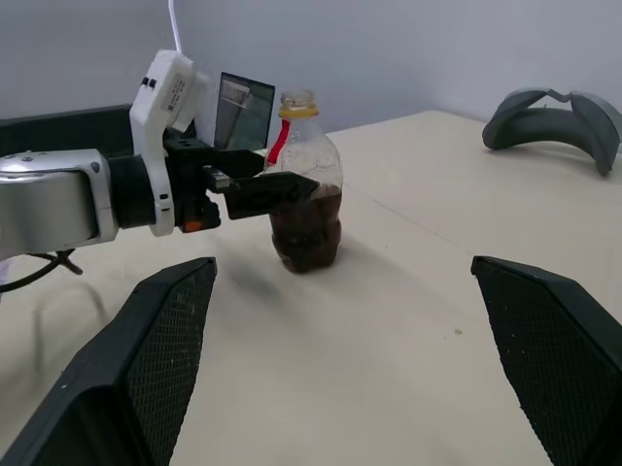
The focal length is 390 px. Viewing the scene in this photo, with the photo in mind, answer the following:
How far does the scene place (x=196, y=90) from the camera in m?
0.234

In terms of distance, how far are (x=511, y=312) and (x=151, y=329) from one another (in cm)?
7.5

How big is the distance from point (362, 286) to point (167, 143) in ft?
0.629

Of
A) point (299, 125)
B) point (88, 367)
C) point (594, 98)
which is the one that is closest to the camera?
point (88, 367)

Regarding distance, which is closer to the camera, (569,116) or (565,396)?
(565,396)

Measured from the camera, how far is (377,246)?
382 mm

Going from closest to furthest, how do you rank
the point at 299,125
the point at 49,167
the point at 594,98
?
the point at 49,167 → the point at 299,125 → the point at 594,98

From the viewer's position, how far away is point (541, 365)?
0.074m

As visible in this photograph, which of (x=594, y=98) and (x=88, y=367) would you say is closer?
(x=88, y=367)

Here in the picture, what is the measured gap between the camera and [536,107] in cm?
56.5

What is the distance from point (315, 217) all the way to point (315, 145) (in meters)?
0.057

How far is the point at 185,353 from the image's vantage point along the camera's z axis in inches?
3.09

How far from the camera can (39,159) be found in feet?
0.704

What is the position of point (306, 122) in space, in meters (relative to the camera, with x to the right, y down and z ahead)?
(0.001, -0.083, 0.287)

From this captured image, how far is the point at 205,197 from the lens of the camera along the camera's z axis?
263 mm

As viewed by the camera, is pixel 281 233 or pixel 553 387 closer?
pixel 553 387

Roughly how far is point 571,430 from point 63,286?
0.380 m

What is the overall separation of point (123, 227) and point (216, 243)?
15.0 cm

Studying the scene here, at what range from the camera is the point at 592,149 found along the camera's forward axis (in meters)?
0.481

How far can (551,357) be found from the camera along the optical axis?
0.234 ft

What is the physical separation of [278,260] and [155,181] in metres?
0.159

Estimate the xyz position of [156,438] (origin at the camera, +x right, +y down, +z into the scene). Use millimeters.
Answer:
(-25, 35, 65)

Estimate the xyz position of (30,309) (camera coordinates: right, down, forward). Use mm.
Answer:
(-228, 64, 317)
